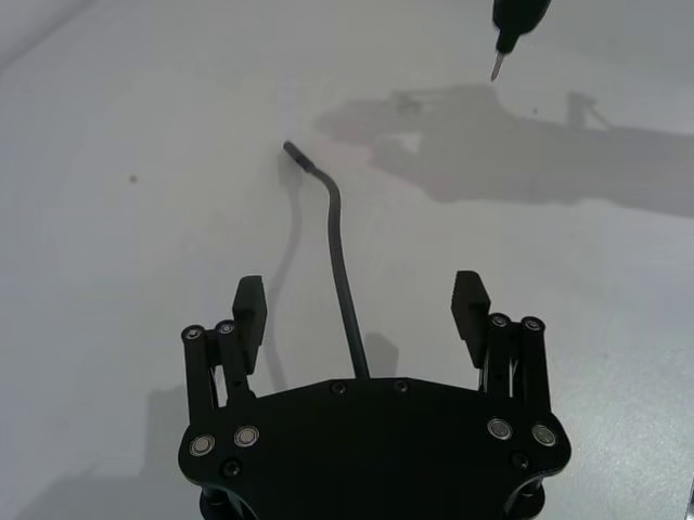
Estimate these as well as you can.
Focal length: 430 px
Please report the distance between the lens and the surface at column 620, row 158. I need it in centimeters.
Around 27.6 cm.

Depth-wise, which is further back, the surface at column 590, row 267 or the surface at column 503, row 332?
The surface at column 590, row 267.

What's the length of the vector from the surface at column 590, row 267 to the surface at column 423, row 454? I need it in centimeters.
Around 19.9 cm.

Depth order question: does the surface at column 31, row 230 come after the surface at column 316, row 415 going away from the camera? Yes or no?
Yes.

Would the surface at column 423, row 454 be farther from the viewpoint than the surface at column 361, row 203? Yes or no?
No.

